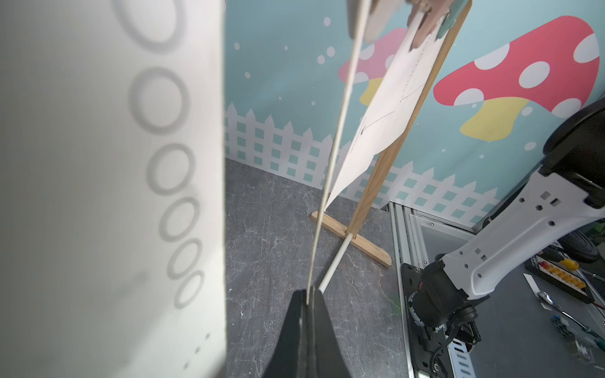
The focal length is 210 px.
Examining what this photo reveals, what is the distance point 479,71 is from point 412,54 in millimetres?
390

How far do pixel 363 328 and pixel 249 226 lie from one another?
0.316 meters

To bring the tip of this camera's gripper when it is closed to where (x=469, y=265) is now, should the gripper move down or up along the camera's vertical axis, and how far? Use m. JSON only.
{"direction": "down", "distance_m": 0.069}

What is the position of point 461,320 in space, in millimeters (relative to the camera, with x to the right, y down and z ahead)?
(263, 217, 356)

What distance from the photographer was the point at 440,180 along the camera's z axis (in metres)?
0.608

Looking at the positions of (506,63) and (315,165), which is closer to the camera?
(506,63)

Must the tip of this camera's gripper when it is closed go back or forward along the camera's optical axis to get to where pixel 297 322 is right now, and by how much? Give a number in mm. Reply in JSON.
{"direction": "back", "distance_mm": 22}

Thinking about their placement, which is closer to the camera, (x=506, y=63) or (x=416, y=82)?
(x=416, y=82)

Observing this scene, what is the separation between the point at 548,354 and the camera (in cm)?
43.5

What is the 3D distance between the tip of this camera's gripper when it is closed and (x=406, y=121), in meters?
0.284

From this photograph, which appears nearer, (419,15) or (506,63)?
(419,15)

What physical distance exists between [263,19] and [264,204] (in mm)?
416

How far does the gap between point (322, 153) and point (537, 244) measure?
0.475m

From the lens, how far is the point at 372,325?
410 mm

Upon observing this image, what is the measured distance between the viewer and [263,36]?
50.2 cm

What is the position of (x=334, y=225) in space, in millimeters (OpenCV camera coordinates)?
(75, 102, 553)

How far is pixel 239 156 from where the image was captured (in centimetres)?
72.4

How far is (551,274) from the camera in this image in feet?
1.869

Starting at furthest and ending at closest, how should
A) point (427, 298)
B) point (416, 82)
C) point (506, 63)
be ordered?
point (506, 63) → point (427, 298) → point (416, 82)

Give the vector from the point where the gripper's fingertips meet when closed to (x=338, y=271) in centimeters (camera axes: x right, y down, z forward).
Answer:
(7.5, 13.5, 38.2)

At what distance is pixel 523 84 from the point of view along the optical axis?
443 millimetres

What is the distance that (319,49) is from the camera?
49.0cm

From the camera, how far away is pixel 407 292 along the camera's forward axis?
0.465 meters

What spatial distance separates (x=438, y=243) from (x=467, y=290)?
11.65 inches

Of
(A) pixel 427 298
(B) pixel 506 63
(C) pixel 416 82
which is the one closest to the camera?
(C) pixel 416 82

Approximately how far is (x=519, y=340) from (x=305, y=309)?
2.087 ft

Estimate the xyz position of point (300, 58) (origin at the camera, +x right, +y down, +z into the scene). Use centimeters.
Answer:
(-1.2, -28.2, 51.0)
